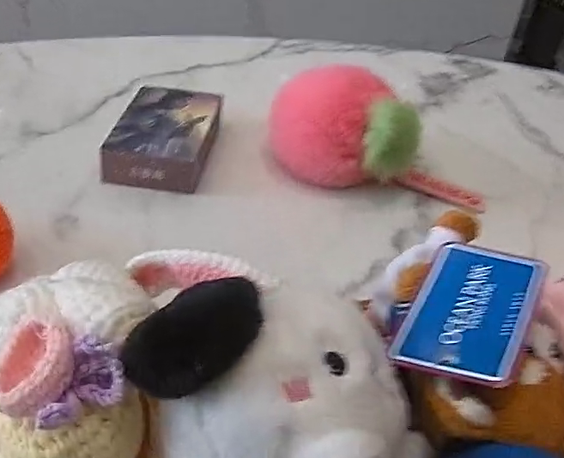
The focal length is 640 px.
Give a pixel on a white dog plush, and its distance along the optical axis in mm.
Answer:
[286, 395], 157 mm

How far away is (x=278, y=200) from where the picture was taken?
1.222 feet

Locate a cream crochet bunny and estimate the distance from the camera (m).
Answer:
(54, 387), 0.159 m

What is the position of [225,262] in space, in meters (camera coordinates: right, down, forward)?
(-0.021, 0.012, 0.238)

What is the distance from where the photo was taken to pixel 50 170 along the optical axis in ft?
1.213

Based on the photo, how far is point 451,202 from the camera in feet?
1.295

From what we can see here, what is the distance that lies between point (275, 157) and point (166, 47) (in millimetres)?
191

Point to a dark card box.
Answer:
[161,138]

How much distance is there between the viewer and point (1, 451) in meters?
0.169

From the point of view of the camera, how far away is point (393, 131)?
34.9 cm

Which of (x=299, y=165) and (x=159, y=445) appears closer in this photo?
(x=159, y=445)

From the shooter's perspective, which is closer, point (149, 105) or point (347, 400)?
point (347, 400)

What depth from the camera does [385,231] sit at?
0.363 metres

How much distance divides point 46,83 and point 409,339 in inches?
14.89

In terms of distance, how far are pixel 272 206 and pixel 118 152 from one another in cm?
9.3

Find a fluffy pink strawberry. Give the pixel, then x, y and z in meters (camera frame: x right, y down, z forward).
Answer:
(336,125), at (0.030, -0.059, 0.359)

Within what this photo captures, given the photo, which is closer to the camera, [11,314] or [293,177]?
[11,314]

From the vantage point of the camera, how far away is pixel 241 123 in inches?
17.30

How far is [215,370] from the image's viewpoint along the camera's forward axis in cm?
15.8

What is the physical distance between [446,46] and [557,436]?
169.0 centimetres

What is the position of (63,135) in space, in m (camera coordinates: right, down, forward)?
(-0.143, -0.065, 0.402)
